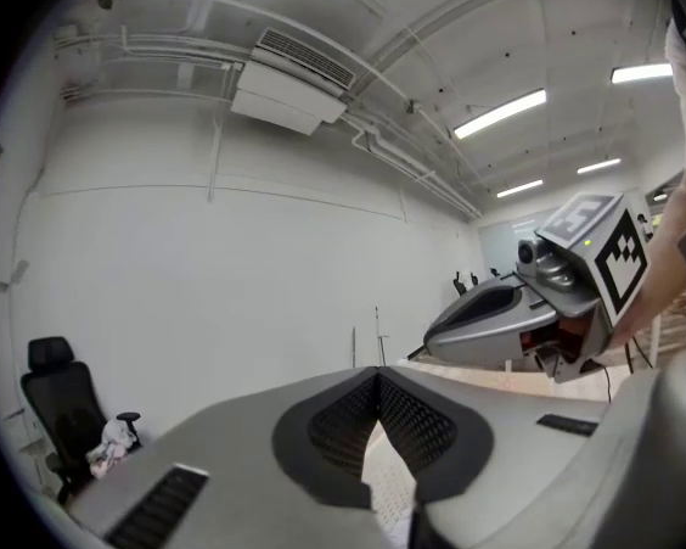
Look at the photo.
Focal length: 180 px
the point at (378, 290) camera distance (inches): 81.2
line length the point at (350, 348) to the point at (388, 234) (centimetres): 147.8
